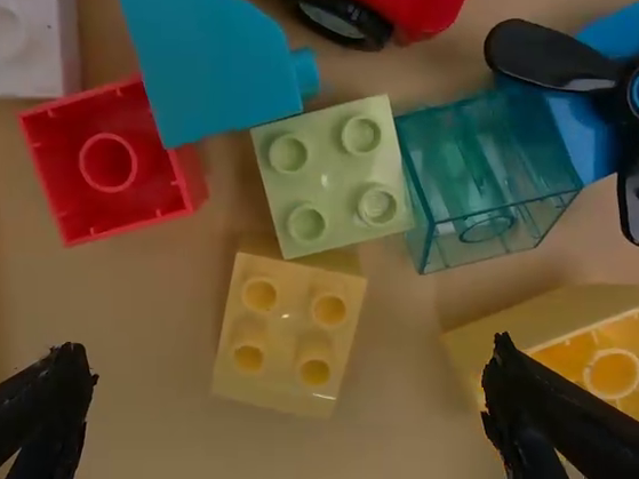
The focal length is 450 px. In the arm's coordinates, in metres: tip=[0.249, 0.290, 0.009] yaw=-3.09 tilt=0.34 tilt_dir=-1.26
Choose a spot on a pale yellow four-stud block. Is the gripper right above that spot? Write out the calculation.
Pale yellow four-stud block: pixel (289, 330)
Going straight down, the gripper lands at: (290, 341)
Offset right in the image ~ 0.000 m
Offset up in the image ~ 0.002 m
Image right, in the arm's axes = (cos(yaw), sin(yaw)) = (cos(-3.09), sin(-3.09)) = (-0.999, -0.052)
Image up, in the arm's axes = (-sin(yaw), cos(yaw)) = (0.052, -0.999)
Move = offset right * image right + offset up * image up = 0.000 * (-0.999, -0.052) + 0.002 * (0.052, -0.999) = (0.000, -0.002) m
Goal = tip + move = (0.249, 0.290) + (0.000, -0.002) = (0.249, 0.288) m
Length of the move = sqrt(0.000**2 + (-0.002)**2) = 0.002 m
Lined up (within 0.02 m)? 0.002 < 0.02, so yes
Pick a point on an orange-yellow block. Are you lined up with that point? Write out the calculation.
Orange-yellow block: pixel (582, 346)
Going straight down, the gripper lands at: (290, 341)
Offset right in the image ~ 0.070 m
Offset up in the image ~ -0.001 m
Image right, in the arm's axes = (cos(yaw), sin(yaw)) = (cos(-3.09), sin(-3.09)) = (-0.999, -0.052)
Image up, in the arm's axes = (-sin(yaw), cos(yaw)) = (0.052, -0.999)
Move = offset right * image right + offset up * image up = 0.070 * (-0.999, -0.052) + (-0.001) * (0.052, -0.999) = (-0.070, -0.003) m
Goal = tip + move = (0.249, 0.290) + (-0.070, -0.003) = (0.179, 0.287) m
Length of the move = sqrt((-0.070)**2 + (-0.003)**2) = 0.070 m
Lined up (within 0.02 m)? 0.070 >= 0.02, so no
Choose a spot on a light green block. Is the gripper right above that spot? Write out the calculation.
Light green block: pixel (333, 176)
Going straight down, the gripper lands at: (290, 341)
Offset right in the image ~ 0.010 m
Offset up in the image ~ 0.041 m
Image right, in the arm's axes = (cos(yaw), sin(yaw)) = (cos(-3.09), sin(-3.09)) = (-0.999, -0.052)
Image up, in the arm's axes = (-sin(yaw), cos(yaw)) = (0.052, -0.999)
Move = offset right * image right + offset up * image up = 0.010 * (-0.999, -0.052) + 0.041 * (0.052, -0.999) = (-0.008, -0.041) m
Goal = tip + move = (0.249, 0.290) + (-0.008, -0.041) = (0.241, 0.249) m
Length of the move = sqrt((-0.008)**2 + (-0.041)**2) = 0.042 m
Lined up (within 0.02 m)? 0.042 >= 0.02, so no
